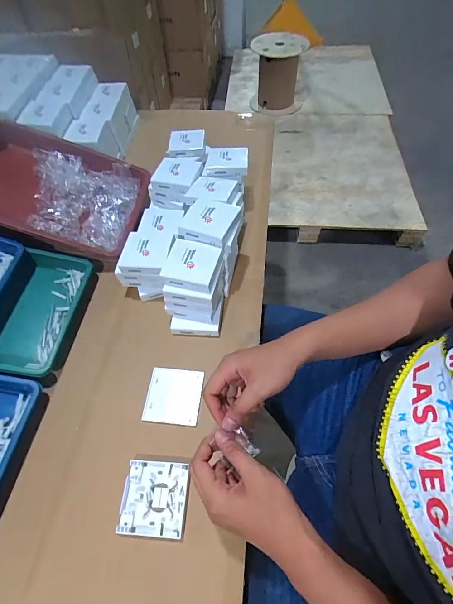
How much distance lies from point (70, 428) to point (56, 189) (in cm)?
47.7

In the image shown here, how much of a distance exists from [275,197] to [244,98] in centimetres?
99.0

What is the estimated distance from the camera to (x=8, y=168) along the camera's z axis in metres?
0.687

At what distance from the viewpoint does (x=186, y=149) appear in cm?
74.0

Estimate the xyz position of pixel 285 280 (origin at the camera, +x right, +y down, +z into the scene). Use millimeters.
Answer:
(285, -102, 1539)

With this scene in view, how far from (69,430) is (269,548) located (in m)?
0.397

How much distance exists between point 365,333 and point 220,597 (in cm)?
38.9

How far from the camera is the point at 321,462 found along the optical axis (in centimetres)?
40.6

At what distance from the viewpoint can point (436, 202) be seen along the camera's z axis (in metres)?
1.757

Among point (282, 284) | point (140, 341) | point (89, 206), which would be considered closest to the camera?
point (140, 341)

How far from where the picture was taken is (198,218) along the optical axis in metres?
0.543

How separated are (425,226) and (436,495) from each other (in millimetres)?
1708

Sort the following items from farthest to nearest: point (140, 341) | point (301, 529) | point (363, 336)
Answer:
point (140, 341)
point (363, 336)
point (301, 529)

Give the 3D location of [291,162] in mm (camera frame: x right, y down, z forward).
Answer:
(376, -806, 1831)

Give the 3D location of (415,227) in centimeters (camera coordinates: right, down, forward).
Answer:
(96.2, -37.8, 161.3)

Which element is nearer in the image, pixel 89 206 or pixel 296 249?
pixel 89 206

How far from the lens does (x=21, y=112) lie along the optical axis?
2.199ft

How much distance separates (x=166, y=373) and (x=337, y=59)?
2.104 metres

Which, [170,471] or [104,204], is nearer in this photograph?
[170,471]

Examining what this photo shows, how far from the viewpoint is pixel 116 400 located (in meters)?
0.585

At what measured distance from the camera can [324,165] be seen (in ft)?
6.254

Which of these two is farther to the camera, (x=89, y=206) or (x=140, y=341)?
(x=89, y=206)

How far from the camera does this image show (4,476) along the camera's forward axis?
45.9cm
